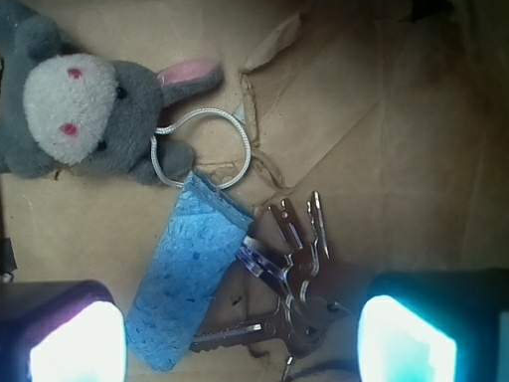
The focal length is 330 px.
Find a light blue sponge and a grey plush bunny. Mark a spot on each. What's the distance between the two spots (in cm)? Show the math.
Light blue sponge: pixel (206, 230), depth ≈ 11.3 cm
Grey plush bunny: pixel (83, 110), depth ≈ 9.1 cm
Gap across the image ≈ 4.9 cm
Depth gap = 11.3 − 9.1 = 2.2 cm
Total distance = √(gap across the image² + depth gap²) = √(4.9² + 2.2²) = 5.4 cm
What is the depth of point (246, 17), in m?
0.125
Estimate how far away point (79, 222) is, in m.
0.134
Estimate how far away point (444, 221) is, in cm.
12.1
